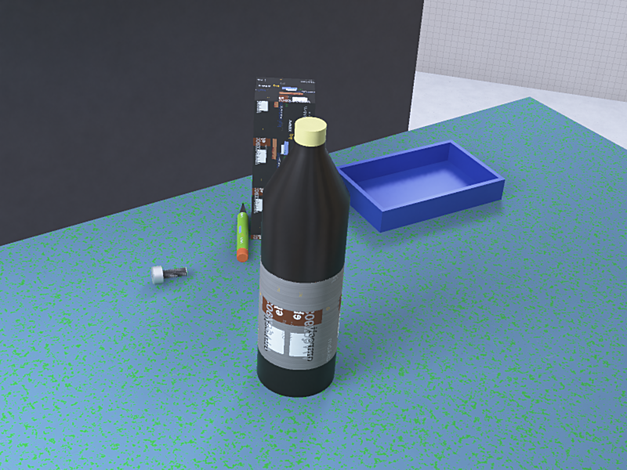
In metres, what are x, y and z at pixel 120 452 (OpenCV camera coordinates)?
(-0.195, 0.219, 0.996)

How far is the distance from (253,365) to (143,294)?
0.188 m

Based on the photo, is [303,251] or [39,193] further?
[39,193]

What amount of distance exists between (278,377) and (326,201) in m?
0.224

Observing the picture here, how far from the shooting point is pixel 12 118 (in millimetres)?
1564

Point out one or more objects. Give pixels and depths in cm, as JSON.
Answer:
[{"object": "marker", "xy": [242, 235], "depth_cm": 131.0}, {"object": "tray", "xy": [419, 185], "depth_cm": 147.1}]

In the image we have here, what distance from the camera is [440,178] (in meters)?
1.490

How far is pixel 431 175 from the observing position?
4.909 ft

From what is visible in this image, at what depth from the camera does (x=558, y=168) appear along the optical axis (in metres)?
1.544

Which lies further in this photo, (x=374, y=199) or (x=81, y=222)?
(x=81, y=222)

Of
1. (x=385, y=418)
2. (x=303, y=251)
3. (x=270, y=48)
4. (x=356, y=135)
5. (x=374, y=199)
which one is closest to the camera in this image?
(x=303, y=251)

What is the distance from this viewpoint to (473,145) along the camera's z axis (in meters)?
1.593

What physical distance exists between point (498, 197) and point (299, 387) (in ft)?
1.718

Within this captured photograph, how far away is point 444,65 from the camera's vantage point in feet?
12.608

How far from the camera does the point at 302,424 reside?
1.044 metres

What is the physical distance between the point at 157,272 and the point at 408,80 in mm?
970

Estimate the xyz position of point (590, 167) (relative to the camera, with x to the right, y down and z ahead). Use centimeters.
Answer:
(43.6, -10.7, 155.4)

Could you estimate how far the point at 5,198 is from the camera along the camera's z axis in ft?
5.337
